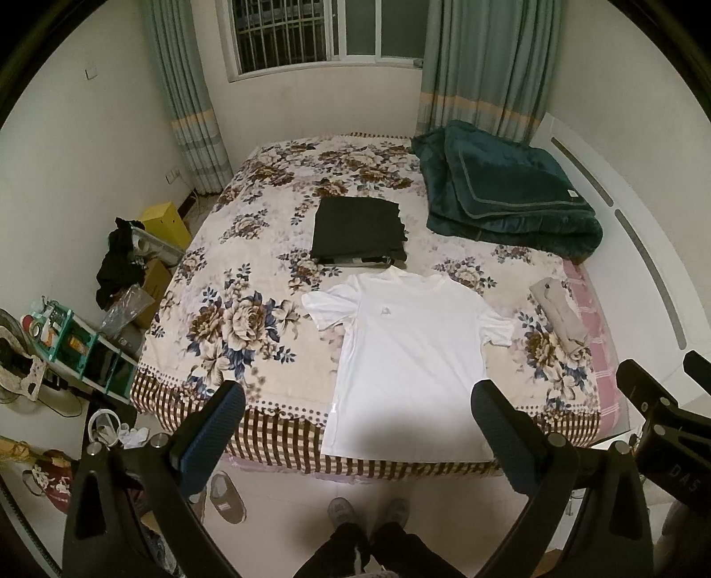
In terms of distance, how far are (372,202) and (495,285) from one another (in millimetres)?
542

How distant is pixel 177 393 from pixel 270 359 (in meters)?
0.334

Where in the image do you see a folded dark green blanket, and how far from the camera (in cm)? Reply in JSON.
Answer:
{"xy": [507, 196], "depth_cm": 84.7}

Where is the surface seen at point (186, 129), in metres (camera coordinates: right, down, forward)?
(-1.313, -1.328, 1.442)

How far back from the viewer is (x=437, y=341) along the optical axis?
773 mm

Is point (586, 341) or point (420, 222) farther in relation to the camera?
point (420, 222)

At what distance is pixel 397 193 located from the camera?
1173 mm

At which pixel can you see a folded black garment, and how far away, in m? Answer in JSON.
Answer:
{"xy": [358, 231], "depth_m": 0.869}

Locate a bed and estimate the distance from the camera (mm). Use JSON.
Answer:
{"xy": [248, 311], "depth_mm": 840}

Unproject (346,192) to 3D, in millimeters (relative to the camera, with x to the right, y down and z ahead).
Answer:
(-53, -507, 1176)

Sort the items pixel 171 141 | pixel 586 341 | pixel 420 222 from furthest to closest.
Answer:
pixel 171 141, pixel 420 222, pixel 586 341

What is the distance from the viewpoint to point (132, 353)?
122.3cm

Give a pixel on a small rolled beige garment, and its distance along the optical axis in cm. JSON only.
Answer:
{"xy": [560, 311], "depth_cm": 80.8}

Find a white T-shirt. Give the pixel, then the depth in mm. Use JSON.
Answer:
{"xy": [409, 356], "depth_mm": 746}

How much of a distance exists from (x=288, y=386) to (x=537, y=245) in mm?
1116

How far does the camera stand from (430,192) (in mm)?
1005

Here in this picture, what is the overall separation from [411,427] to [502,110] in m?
1.896

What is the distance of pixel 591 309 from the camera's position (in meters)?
0.864

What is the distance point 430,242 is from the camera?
39.89 inches

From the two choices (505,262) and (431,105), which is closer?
(505,262)

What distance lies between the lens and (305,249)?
985 millimetres

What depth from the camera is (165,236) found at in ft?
4.856
